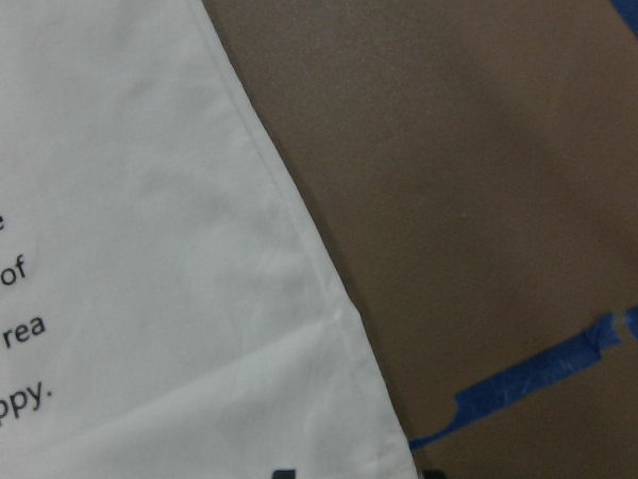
i need the depth for the surface at (135, 235)
Measure in metres.
0.181 meters
i need the depth for the surface at (268, 114)
Measure in metres.
0.182 meters
i need the depth for the surface at (59, 294)
Measure in metres.
0.182 meters
i need the depth for the surface at (139, 265)
Measure in metres.
0.179 meters
i need the depth for the surface at (140, 269)
Measure in metres.
0.178 meters
